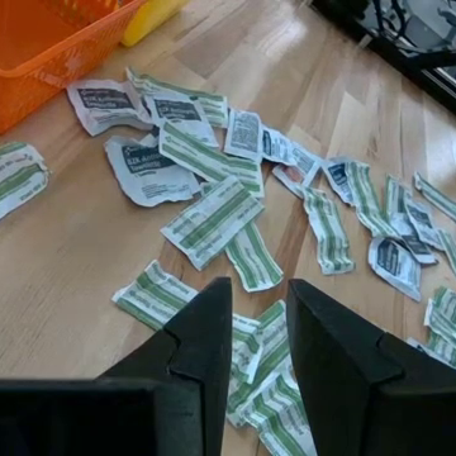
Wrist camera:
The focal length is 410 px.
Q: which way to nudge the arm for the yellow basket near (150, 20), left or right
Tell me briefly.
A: Looks like left.
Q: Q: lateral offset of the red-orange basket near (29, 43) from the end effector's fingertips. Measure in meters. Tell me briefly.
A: Probably 0.142 meters to the left.
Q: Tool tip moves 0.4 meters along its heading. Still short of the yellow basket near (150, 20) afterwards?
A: No
